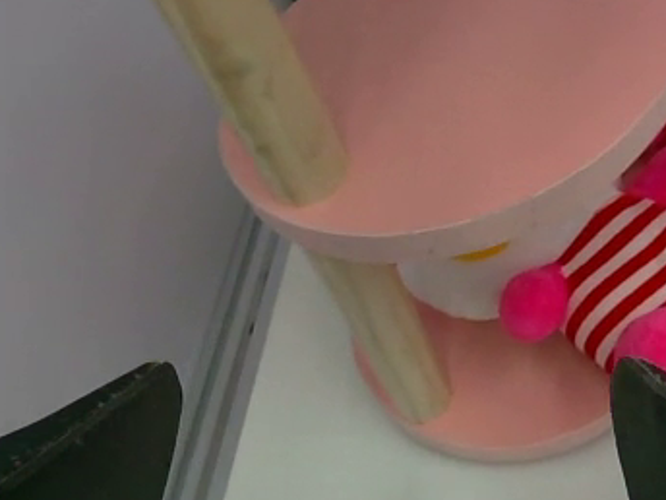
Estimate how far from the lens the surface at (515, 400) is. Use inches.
14.4 in
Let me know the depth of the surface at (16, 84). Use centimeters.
42.1 cm
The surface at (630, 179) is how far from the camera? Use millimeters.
363 mm
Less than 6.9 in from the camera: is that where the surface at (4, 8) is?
No
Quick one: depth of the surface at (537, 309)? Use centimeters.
31.7 cm
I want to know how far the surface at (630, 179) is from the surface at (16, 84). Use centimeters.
32.5 cm
